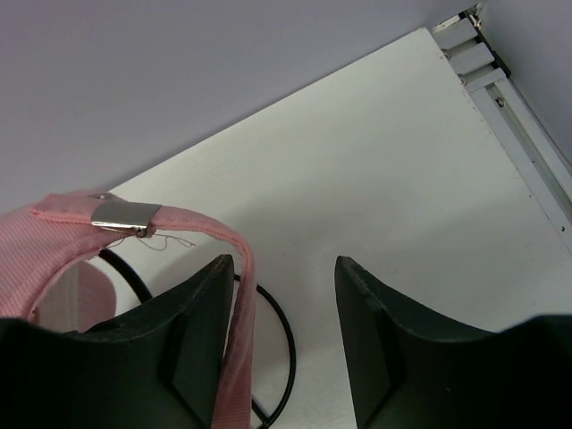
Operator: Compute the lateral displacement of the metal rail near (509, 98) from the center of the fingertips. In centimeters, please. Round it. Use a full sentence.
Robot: The sideways correction needed to align the end effector with the metal rail near (509, 98) is 20 centimeters to the right.
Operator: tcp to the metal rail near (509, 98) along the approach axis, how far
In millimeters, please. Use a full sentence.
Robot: The metal rail near (509, 98) lies ahead of the gripper tips, along the gripper axis, by 192 millimeters.
